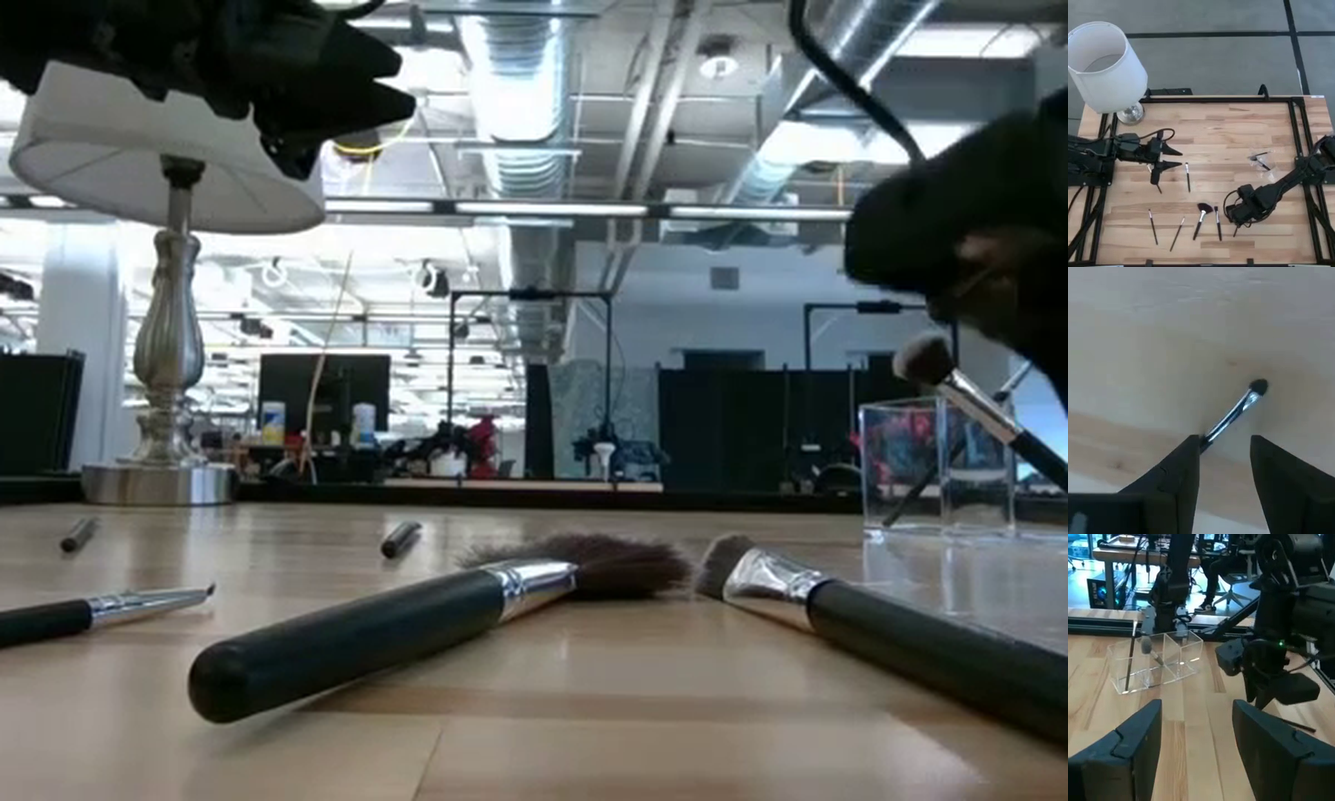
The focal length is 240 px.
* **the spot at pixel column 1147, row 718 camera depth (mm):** 82
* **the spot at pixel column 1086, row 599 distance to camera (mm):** 2967
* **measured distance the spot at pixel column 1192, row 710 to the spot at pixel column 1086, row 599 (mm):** 3080
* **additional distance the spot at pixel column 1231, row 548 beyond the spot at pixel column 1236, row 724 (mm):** 2550
